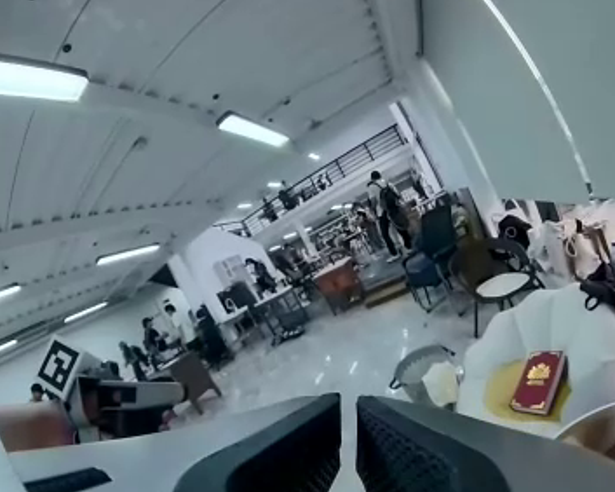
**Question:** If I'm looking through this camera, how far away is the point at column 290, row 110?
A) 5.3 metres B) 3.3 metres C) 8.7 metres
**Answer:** B)

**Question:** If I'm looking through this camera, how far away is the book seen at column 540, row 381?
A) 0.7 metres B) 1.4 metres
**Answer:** A)

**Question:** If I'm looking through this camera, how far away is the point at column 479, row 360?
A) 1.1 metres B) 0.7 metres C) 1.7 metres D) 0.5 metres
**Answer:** A)

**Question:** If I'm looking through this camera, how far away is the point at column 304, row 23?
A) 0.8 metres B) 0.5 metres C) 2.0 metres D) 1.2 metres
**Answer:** C)

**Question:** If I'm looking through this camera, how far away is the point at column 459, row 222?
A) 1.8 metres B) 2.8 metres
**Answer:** B)

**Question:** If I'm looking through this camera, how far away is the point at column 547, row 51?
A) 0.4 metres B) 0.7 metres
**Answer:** B)

